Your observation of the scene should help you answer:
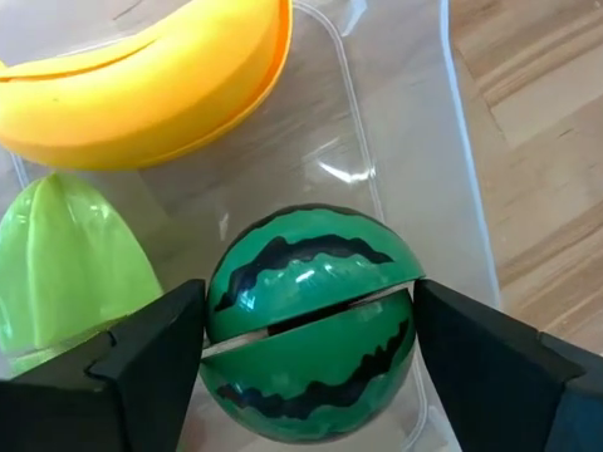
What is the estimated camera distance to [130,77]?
0.100 m

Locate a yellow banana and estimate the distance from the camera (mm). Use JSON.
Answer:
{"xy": [126, 89], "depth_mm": 100}

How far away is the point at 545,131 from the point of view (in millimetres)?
153

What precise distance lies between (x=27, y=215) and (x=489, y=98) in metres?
0.155

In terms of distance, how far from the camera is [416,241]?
152 millimetres

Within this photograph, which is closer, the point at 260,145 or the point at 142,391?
the point at 142,391

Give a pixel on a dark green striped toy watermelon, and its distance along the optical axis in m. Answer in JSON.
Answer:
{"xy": [309, 327], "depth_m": 0.086}

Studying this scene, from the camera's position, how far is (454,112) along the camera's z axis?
0.487 ft

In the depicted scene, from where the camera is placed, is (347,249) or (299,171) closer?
(347,249)

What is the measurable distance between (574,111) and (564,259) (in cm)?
5.5

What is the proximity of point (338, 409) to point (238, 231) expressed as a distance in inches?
2.96

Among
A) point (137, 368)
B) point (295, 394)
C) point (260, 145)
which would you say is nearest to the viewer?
point (137, 368)

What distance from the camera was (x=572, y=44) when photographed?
0.150 m

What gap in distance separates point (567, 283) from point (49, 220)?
180 mm

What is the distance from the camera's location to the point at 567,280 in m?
0.160

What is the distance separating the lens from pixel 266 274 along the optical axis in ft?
0.293

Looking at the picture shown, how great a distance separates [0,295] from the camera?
4.11 inches

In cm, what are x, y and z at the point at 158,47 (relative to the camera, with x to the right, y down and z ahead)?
(-3.6, -4.5, 10.0)

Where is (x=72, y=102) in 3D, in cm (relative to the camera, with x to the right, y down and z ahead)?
(-5.8, -3.1, 9.9)
